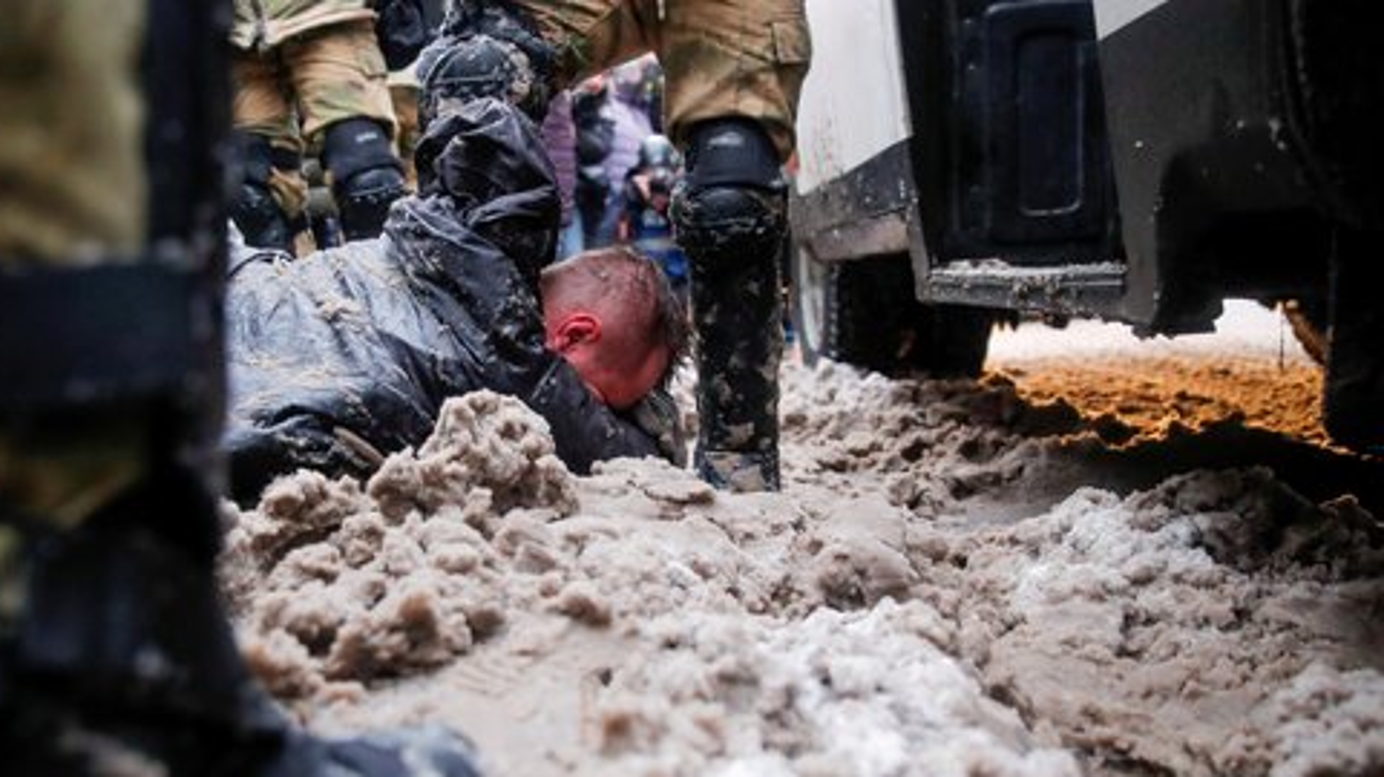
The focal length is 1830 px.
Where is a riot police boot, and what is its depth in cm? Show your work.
Location: (735, 300)
Edge pixels: (729, 122), (740, 490)
Size in the image = sqrt((740 - 729)^2 + (490 - 122)^2) = 368 px
Actual size ≈ 52.0 cm
Depth = focal length * actual size / size in the image = 1830 * 52.0 / 368 = 258.6 cm
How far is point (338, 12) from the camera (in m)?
3.694
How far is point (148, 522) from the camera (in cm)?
133.8
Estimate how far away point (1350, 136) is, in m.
1.784
